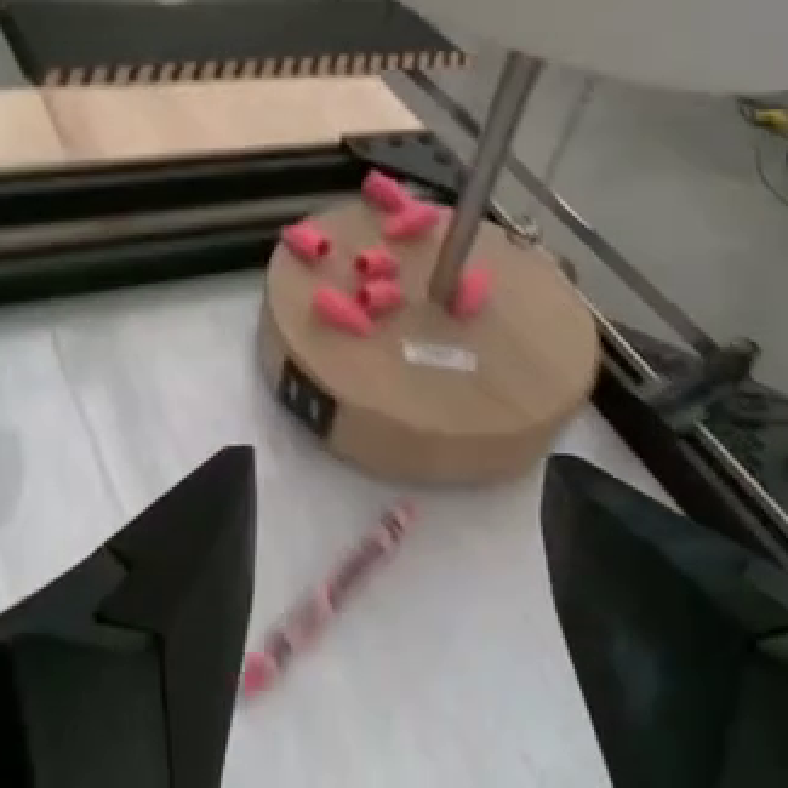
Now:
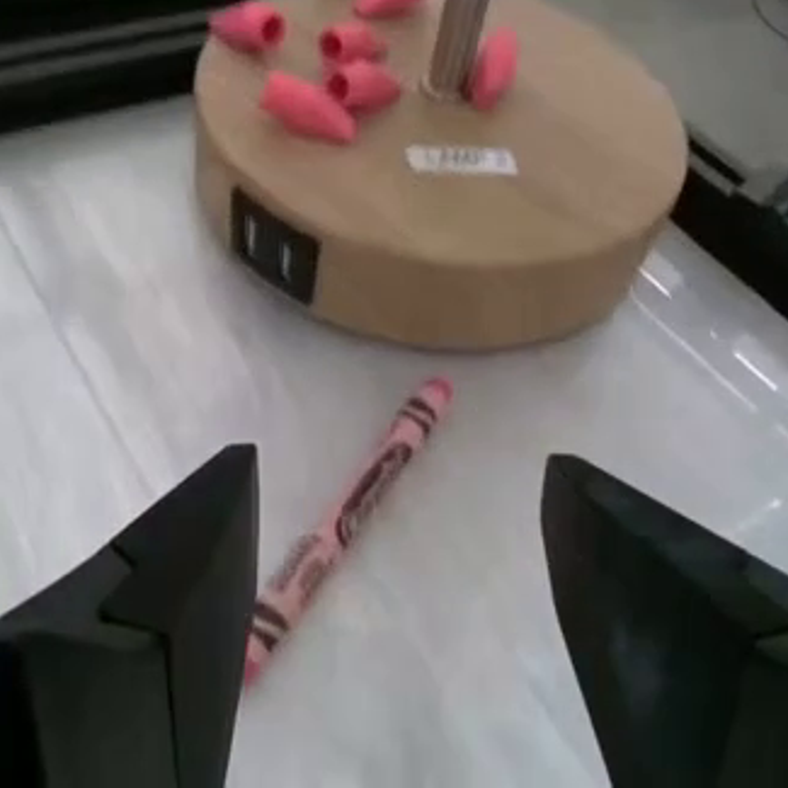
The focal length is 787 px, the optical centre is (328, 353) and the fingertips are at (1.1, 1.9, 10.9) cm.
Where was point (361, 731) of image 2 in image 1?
[336, 760]
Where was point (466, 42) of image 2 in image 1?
[454, 271]
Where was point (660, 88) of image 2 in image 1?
[587, 315]
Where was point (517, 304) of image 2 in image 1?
[465, 459]
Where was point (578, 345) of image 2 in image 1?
[506, 491]
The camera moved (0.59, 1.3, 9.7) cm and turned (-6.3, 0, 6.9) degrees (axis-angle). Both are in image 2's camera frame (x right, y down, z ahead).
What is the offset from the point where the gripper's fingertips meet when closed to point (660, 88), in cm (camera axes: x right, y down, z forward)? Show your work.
In image 1: (587, 315)
Lens distortion: small
With the camera's turn undone = (587, 315) rotated by (6.3, 0, -6.9) degrees = (579, 196)
Parallax in y = 196 - 88 = 108 px
Pixels from centre = 196 - 353 = -157 px
Depth = (focal length * move down - pixels from centre * move ahead) / parallax = (787 * 1.3 - (-157) * 9.7) / 108 = (1023.1 - (-1522.9)) / 108 = 2546 / 108 = 23.6 cm
Right of the camera = (x - centre x) * depth / focal length = (660 - 328) * 23.6 / 787 = 10.0 cm
Down from the camera = (y - centre y) * depth / focal length = (88 - 353) * 23.6 / 787 = -7.9 cm
Offset = (right, down, depth) - fingertips = (10.0, -7.9, 23.6) - (1.1, 1.9, 10.9) = (8.9, -9.8, 12.7) cm
Between the fingers? no
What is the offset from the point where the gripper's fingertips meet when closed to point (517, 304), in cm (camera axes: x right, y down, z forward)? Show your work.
In image 1: (465, 459)
Lens distortion: small
With the camera's turn undone = (465, 459) rotated by (6.3, 0, -6.9) degrees = (470, 355)
Parallax in y = 355 - 304 = 51 px
Pixels from centre = 355 - 353 = 2 px
Depth = (focal length * move down - pixels from centre * move ahead) / parallax = (787 * 1.3 - 2 * 9.7) / 51 = (1023.1 - 19.4) / 51 = 1003.7 / 51 = 19.7 cm
Right of the camera = (x - centre x) * depth / focal length = (517 - 328) * 19.7 / 787 = 4.7 cm
Down from the camera = (y - centre y) * depth / focal length = (304 - 353) * 19.7 / 787 = -1.2 cm
Offset = (right, down, depth) - fingertips = (4.7, -1.2, 19.7) - (1.1, 1.9, 10.9) = (3.6, -3.1, 8.8) cm
Between the fingers? no
